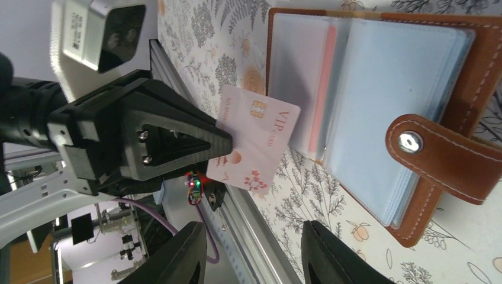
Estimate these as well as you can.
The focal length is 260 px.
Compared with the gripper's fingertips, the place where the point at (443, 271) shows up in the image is lower.
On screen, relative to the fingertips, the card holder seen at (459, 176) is higher.
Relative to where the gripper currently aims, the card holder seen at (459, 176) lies 0.072 m right and 0.022 m up.
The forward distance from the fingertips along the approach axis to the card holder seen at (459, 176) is 0.007 m.
